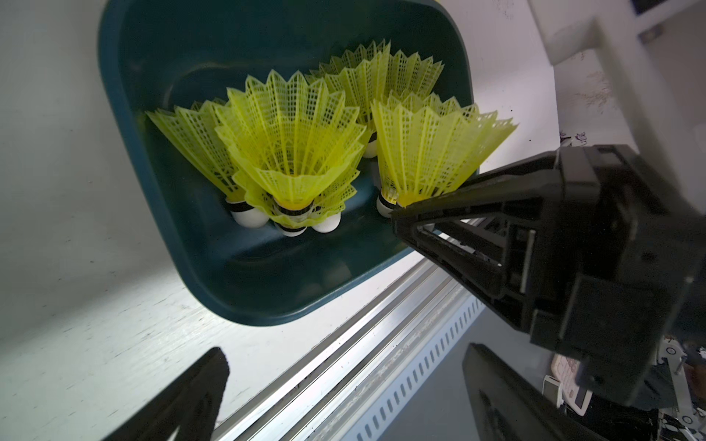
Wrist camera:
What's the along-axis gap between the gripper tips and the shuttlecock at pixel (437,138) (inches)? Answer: 3.1 inches
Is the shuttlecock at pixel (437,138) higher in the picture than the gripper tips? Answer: yes
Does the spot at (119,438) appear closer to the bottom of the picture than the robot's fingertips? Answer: yes
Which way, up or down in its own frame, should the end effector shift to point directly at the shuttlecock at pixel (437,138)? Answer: up
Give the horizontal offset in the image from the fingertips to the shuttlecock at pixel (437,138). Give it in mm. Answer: right: 49 millimetres
